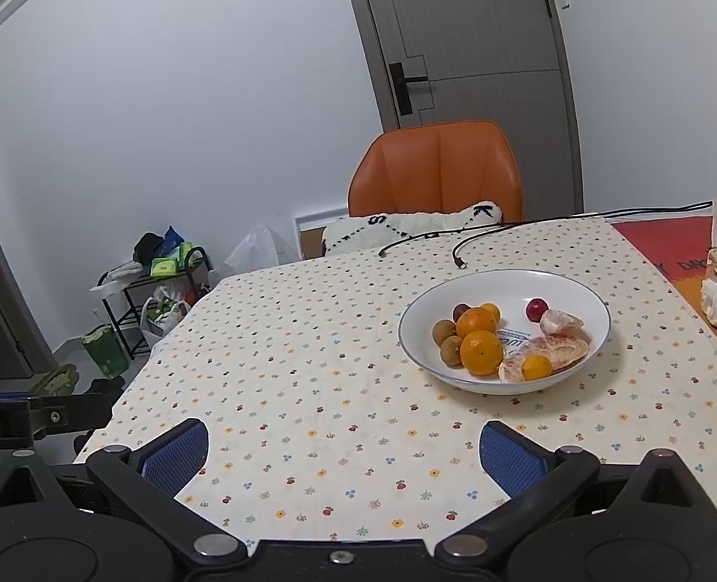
Prompt: Tell me the distance from the viewpoint to the spot at pixel (349, 89).
Response: 1.76 m

Prompt: What distance separates the spot at pixel (349, 380) from the spot at pixel (297, 301)?
Response: 0.23 m

Prompt: What is the depth value of the spot at pixel (297, 301)?
Response: 0.63 m

